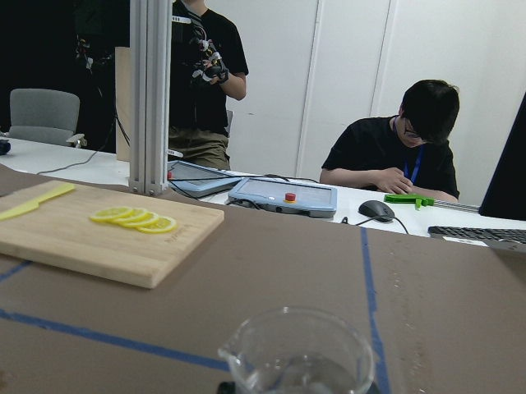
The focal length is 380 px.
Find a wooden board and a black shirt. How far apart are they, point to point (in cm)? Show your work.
Wooden board: pixel (57, 235), depth ≈ 47.8 cm
Black shirt: pixel (367, 145), depth ≈ 154.0 cm
Difference in the image plane ≈ 72.6 cm
Depth difference = 154.0 - 47.8 = 106.2 cm
Distance = sqrt(difference in the image plane^2 + depth difference^2) = sqrt(72.6^2 + 106.2^2) = 128.6 cm
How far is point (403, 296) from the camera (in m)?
0.455
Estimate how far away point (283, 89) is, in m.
2.476
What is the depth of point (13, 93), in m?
2.461
